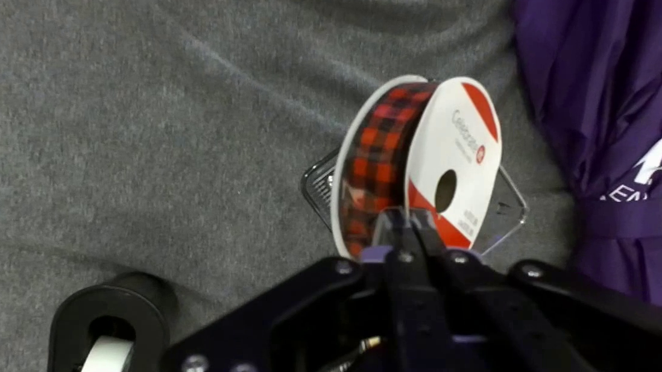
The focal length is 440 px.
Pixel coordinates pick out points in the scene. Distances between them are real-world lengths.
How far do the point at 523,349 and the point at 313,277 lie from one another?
2.06 inches

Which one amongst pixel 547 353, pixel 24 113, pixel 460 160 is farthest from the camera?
pixel 24 113

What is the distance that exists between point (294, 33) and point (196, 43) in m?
0.07

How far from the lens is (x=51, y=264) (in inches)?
11.55

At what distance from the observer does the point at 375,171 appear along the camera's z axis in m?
0.17

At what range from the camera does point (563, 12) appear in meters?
0.30

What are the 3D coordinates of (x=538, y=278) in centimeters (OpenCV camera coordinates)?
(5.4, 2.4, 11.6)

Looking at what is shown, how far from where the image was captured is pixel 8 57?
279 mm

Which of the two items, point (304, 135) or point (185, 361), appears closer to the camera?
point (185, 361)

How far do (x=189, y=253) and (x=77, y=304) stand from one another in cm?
7.8

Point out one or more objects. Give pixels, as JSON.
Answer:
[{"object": "clear container", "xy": [502, 214]}]

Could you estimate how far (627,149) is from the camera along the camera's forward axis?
0.29 meters

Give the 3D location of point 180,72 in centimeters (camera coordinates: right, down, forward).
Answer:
(-10.1, -7.6, 29.7)

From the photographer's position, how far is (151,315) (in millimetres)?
248

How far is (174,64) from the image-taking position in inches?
11.64

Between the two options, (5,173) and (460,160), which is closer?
(460,160)

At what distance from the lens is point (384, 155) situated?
173mm

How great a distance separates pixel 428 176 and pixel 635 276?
225 mm
